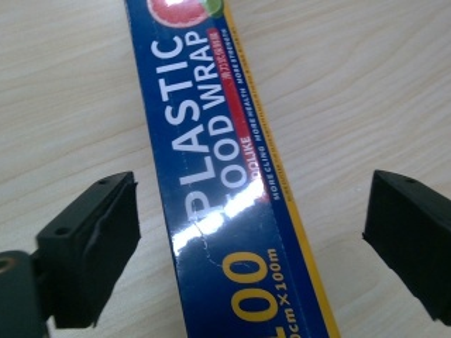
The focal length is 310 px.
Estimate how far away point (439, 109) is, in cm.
20.7
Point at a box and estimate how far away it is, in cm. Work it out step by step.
Pixel: (227, 176)
Endpoints: (158, 183), (280, 159)
Apparent span = √((280 - 158)² + (183 - 159)²) = 124 px
Actual span ≈ 4.7 cm
Depth = focal length · actual span / apparent span = 310 · 4.7 / 124 = 11.8 cm
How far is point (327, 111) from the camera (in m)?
0.196
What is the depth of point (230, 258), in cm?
10.6
